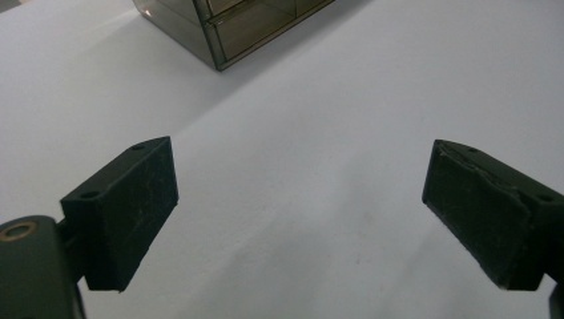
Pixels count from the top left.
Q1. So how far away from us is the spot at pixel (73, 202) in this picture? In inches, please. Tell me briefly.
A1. It's roughly 2.5 inches from the lens.

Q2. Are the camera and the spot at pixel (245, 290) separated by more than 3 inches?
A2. Yes.

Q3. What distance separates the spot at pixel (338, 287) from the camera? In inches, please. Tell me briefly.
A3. I'd estimate 4.8 inches.

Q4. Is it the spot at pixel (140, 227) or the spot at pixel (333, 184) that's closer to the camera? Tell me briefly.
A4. Pretty sure it's the spot at pixel (140, 227).

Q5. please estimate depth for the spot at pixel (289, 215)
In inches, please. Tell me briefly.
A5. Roughly 5.6 inches.

